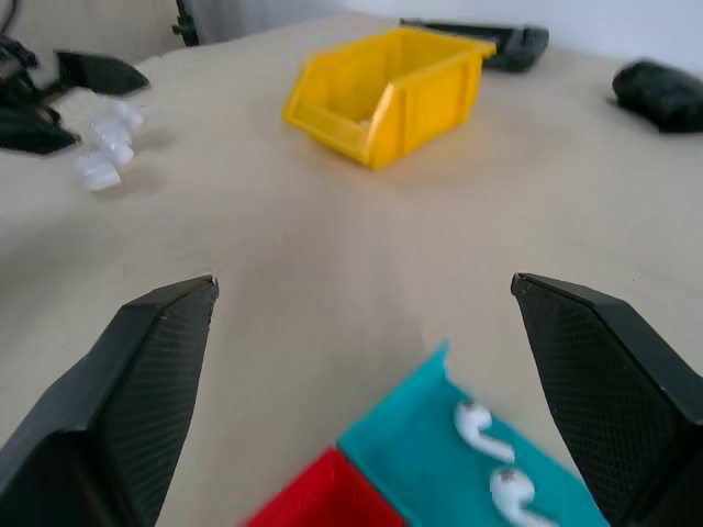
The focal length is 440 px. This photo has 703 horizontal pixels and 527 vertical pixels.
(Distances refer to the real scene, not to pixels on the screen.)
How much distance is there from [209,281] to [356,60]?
0.439 metres

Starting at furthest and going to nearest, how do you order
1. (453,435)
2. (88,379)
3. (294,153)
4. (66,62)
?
(294,153) > (66,62) > (453,435) > (88,379)

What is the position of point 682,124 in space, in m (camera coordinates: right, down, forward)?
(0.329, -0.133, 0.417)

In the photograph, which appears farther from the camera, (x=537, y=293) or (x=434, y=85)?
(x=434, y=85)

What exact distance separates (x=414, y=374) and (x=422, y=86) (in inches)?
10.96

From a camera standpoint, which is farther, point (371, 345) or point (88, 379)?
point (371, 345)

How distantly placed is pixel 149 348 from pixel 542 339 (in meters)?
0.075

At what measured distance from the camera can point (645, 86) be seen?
0.445 m

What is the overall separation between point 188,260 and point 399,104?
219 millimetres

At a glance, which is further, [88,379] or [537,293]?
[537,293]

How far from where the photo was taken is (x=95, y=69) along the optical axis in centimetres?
33.1

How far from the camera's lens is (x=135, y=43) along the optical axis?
917 mm

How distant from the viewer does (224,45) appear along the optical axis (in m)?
0.867

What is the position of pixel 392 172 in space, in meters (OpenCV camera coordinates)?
(0.045, -0.084, 0.411)

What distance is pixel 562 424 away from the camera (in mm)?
80

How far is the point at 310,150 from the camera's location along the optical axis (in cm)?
45.7

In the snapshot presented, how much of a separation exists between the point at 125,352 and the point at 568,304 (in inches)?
2.96

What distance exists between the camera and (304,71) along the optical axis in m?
0.442

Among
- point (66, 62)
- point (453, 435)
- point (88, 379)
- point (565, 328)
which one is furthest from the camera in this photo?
point (66, 62)

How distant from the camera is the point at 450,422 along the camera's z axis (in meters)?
0.206

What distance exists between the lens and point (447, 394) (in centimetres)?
21.6

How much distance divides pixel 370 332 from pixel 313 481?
106 millimetres

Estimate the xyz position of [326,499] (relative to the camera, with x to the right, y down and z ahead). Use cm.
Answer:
(-0.8, 9.9, 17.8)
